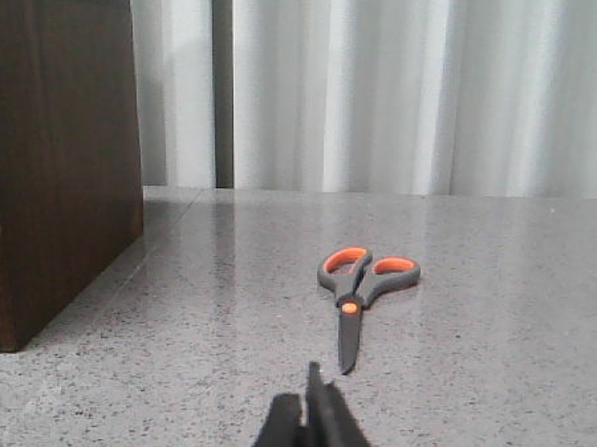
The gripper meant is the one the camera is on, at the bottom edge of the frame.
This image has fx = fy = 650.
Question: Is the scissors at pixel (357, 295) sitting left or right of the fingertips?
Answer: right

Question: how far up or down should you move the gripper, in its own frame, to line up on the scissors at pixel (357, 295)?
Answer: down 11.4cm

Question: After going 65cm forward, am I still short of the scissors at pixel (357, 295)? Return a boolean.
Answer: false

